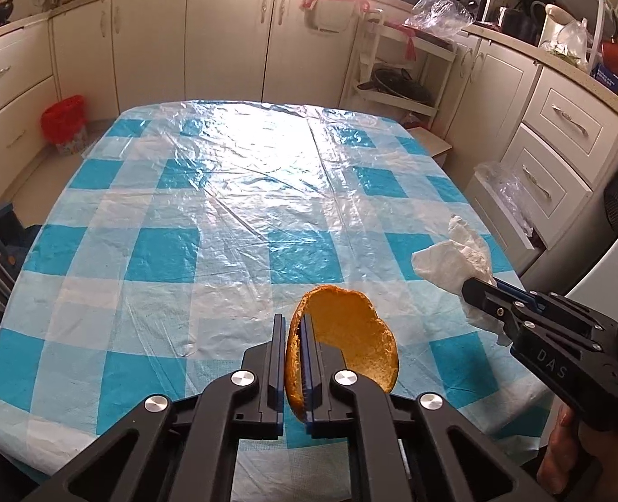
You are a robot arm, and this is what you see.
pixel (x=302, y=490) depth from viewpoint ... 11cm
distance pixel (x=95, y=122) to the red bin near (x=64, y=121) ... 26cm
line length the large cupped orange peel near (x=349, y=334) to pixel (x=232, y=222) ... 14cm
